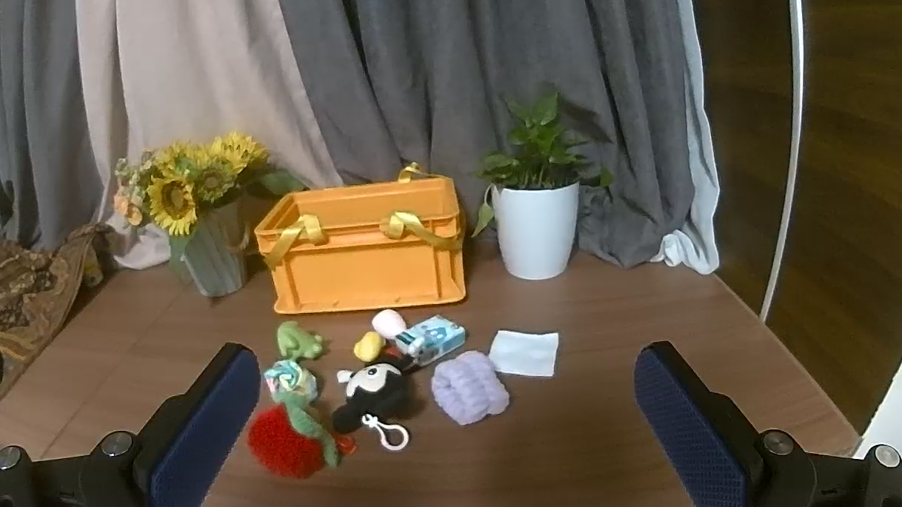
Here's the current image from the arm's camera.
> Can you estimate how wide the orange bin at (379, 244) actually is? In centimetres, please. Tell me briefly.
The orange bin at (379, 244) is roughly 28.1 centimeters across.
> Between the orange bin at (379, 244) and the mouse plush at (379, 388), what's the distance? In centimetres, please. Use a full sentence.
The vector from the orange bin at (379, 244) to the mouse plush at (379, 388) has a length of 23.1 centimeters.
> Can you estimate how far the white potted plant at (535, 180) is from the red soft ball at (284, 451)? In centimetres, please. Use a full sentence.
The actual distance between the red soft ball at (284, 451) and the white potted plant at (535, 180) is close to 51.0 centimeters.
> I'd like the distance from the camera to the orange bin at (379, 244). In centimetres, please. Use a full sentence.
The camera sees the orange bin at (379, 244) at a depth of 61.8 centimeters.
